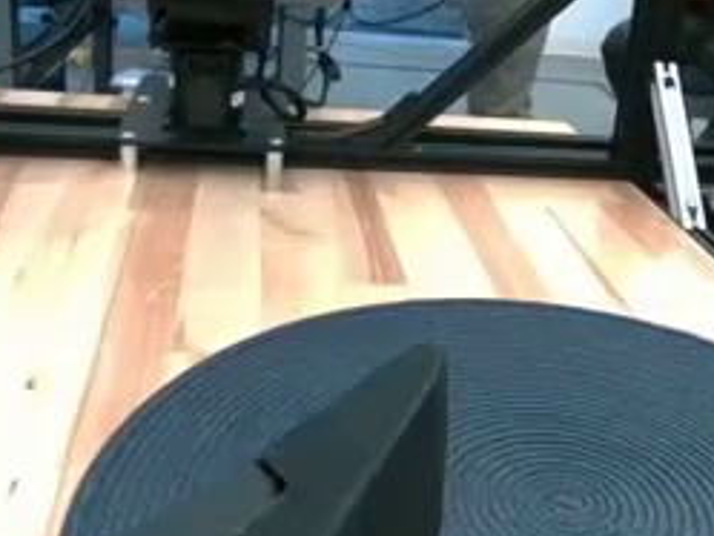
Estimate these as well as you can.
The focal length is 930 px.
Which is closer to where the photo was taken from, point column 520, row 442 or point column 302, row 480? Answer in JSON.
Answer:
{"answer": "point column 302, row 480"}
I need the actual distance from point column 245, row 448 to point column 302, row 480, not the on-screen one. [centimetres] Roughly is fine. Answer in JSON.
Answer:
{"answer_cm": 34}
Range to point column 67, row 391, in centimetres? Roughly is fine. Answer in JSON.
Answer:
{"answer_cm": 45}
For this image, determine the depth of point column 242, row 308. [centimetres] Roughly is fine. Answer in JSON.
Answer:
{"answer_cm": 53}
Camera distance of point column 15, row 30, in centimetres? Roughly is fine. Answer in JSON.
Answer:
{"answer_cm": 201}
Does the camera see point column 646, row 342 at a greater distance than point column 245, row 448? Answer in JSON.
Answer:
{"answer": true}
